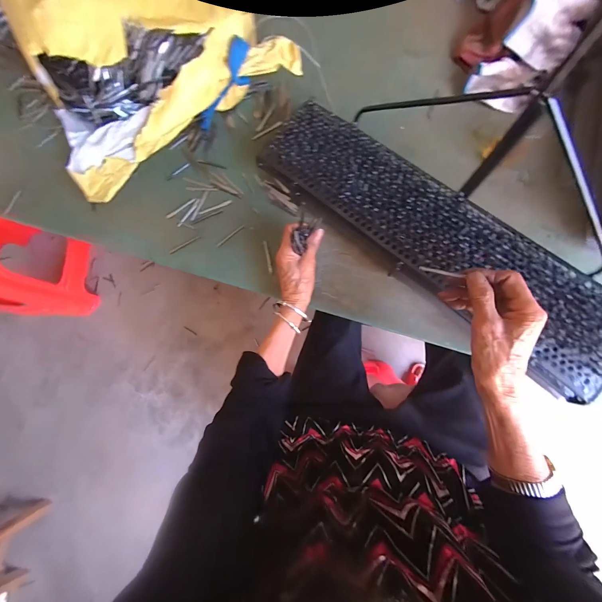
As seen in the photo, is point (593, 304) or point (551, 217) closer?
point (593, 304)

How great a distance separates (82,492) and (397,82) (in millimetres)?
1683

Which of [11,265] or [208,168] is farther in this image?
[11,265]

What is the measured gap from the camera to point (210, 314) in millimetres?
1102

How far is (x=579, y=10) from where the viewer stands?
459mm

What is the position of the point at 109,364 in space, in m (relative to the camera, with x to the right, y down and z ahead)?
(-0.775, 0.255, 1.096)

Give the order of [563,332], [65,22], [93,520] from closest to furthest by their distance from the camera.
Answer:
[563,332]
[65,22]
[93,520]

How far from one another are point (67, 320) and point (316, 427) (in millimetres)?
1262

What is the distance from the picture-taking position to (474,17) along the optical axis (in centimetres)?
54.8

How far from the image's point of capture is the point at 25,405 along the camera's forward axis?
1.158m

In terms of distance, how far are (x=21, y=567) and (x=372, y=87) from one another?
1.923 meters

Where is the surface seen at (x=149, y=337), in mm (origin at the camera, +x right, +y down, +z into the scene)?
(-619, 151, 1111)

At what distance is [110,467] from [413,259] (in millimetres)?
1341

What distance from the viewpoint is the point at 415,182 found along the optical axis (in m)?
0.415

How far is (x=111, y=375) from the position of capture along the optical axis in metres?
1.091

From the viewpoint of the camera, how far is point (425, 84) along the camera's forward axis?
21.39 inches

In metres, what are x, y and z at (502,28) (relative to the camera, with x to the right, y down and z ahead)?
(0.372, -0.505, 0.502)

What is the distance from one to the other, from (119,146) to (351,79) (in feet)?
1.554

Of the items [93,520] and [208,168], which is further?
[93,520]

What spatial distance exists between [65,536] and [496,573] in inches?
60.26

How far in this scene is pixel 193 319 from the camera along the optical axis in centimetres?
111.7

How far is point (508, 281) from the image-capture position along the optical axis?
11.42 inches

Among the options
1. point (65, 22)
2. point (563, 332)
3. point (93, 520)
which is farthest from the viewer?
point (93, 520)
